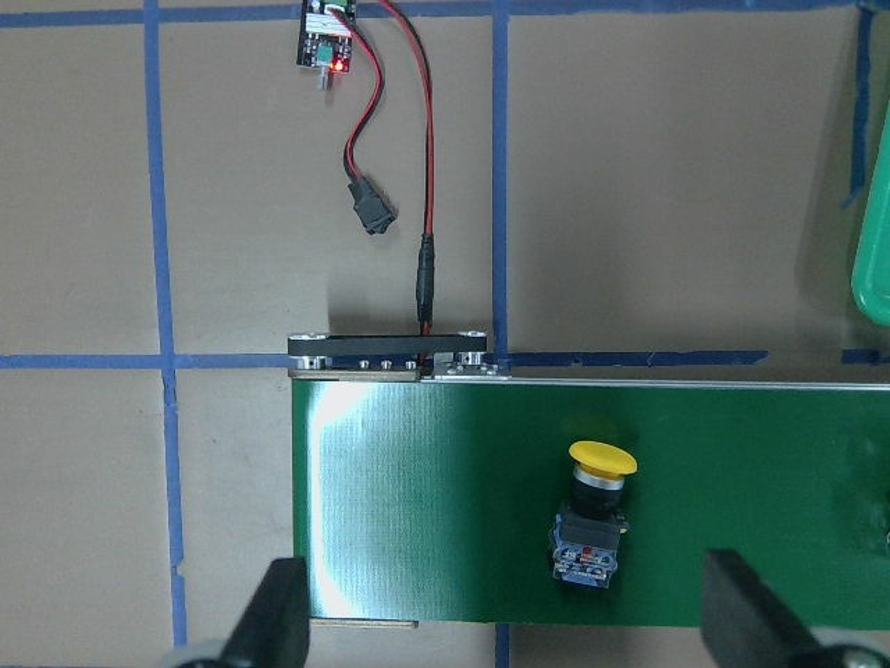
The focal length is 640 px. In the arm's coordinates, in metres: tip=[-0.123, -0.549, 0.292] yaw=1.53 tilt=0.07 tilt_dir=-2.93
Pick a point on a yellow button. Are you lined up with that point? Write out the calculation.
Yellow button: pixel (601, 459)
Going straight down, the gripper lands at: (479, 414)
Error right in the picture ≈ 0.071 m
Error up in the picture ≈ -0.027 m
Picture right, in the arm's axes = (cos(yaw), sin(yaw)) = (cos(1.53), sin(1.53)) = (0.041, 0.999)
Picture up, in the arm's axes = (-sin(yaw), cos(yaw)) = (-0.999, 0.041)
Move = error right · picture right + error up · picture up = 0.071 · (0.041, 0.999) + (-0.027) · (-0.999, 0.041) = (0.030, 0.070) m
Goal = tip + move = (-0.123, -0.549) + (0.030, 0.070) = (-0.093, -0.479) m
Length of the move = √(0.030² + 0.070²) = 0.076 m
Lined up (within 0.02 m)? 0.076 ≥ 0.02, so no
